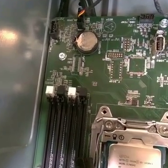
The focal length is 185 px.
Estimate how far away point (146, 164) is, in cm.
14.9
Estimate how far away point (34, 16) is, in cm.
16.1
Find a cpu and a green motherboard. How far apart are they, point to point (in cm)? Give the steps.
Cpu: at (133, 162), depth ~ 15.1 cm
Green motherboard: at (139, 73), depth ~ 16.8 cm
Offset in the image plane ~ 7.7 cm
Depth offset = 16.8 - 15.1 = 1.7 cm
Total distance = sqrt(offset in the image plane**2 + depth offset**2) = sqrt(7.7**2 + 1.7**2) = 7.9 cm
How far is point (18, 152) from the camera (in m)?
0.152
